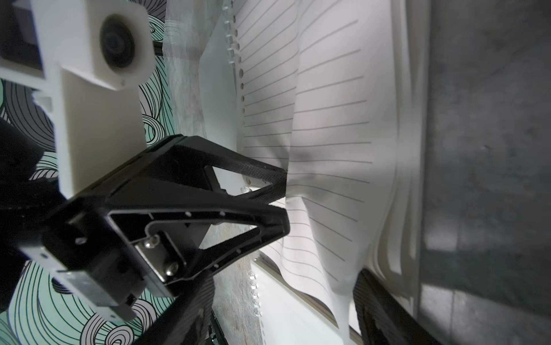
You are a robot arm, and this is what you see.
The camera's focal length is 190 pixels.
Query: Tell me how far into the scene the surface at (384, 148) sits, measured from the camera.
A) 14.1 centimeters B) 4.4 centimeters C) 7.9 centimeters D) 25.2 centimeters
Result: C
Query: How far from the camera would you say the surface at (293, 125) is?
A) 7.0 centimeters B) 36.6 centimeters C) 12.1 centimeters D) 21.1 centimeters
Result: C
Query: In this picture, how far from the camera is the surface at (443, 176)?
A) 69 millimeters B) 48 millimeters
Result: A
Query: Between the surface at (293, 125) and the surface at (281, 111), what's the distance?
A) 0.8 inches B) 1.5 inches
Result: A
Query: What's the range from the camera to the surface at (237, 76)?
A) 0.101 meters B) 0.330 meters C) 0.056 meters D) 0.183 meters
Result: D
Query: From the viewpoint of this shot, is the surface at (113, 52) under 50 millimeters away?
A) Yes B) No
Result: B
